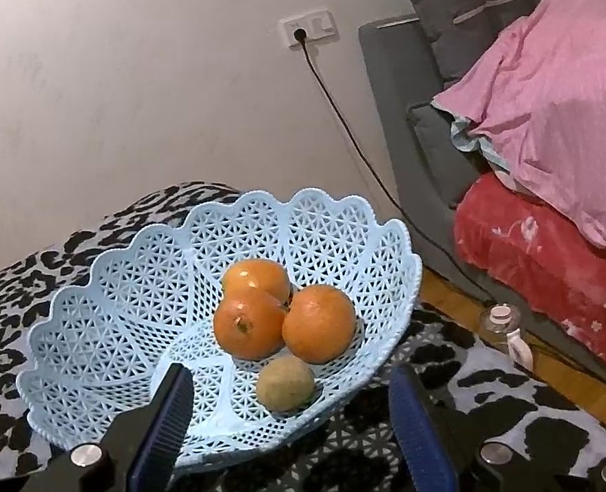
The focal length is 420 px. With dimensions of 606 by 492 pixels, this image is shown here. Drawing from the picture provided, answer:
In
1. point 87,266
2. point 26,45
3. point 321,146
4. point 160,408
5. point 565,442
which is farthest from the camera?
point 321,146

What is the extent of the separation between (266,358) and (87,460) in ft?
0.526

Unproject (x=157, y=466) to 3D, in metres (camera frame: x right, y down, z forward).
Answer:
(-0.031, 0.047, 0.078)

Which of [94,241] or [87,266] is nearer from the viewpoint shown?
[87,266]

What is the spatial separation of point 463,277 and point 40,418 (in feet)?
4.270

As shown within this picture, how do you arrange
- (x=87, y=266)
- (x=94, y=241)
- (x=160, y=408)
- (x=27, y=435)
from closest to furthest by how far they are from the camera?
1. (x=160, y=408)
2. (x=27, y=435)
3. (x=87, y=266)
4. (x=94, y=241)

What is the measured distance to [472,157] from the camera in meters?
1.155

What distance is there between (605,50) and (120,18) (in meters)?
1.238

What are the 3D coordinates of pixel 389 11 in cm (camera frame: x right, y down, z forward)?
(30.2, -81.1, 128.0)

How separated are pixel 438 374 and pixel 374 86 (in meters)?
1.292

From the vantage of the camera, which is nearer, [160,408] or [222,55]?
[160,408]

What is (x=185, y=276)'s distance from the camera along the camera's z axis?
294 millimetres

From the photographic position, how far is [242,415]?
197mm

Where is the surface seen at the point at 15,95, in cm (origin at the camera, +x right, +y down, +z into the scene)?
(-79.6, -43.5, 93.2)

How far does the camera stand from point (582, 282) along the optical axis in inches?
31.86

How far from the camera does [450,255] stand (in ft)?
4.357

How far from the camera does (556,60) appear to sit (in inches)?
34.52

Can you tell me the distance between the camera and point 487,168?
3.746 feet

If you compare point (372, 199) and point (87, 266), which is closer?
point (87, 266)

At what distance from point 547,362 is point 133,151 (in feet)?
4.226

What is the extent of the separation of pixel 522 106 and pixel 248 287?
1014mm

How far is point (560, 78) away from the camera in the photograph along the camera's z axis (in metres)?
0.816

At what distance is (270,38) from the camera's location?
1173mm
